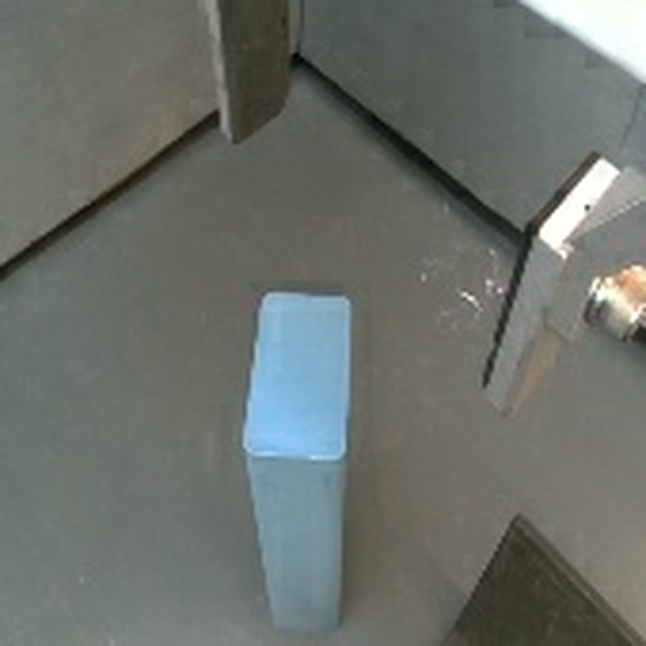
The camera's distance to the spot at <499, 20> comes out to 30.5 centimetres.
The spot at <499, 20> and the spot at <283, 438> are 23.1 centimetres apart.
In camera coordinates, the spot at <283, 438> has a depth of 14.9 centimetres.
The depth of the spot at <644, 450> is 26.1 centimetres.
